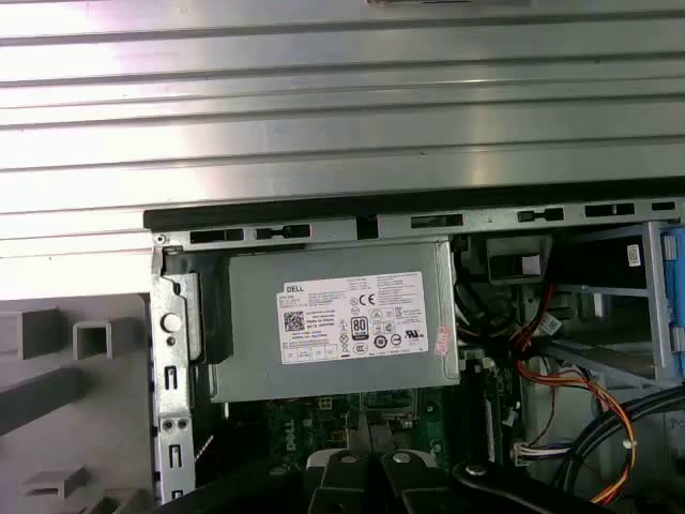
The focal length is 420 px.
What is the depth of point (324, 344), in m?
0.22
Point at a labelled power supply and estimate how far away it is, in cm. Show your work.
Pixel: (337, 321)
Edge pixels: (231, 328), (453, 310)
Size in pixels = √((453 − 231)² + (328 − 310)²) = 223 px
Actual size ≈ 11.7 cm
Distance = focal length × actual size ÷ size in pixels = 420 × 11.7 ÷ 223 = 22.0 cm
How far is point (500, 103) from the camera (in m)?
0.39
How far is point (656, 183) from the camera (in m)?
0.22
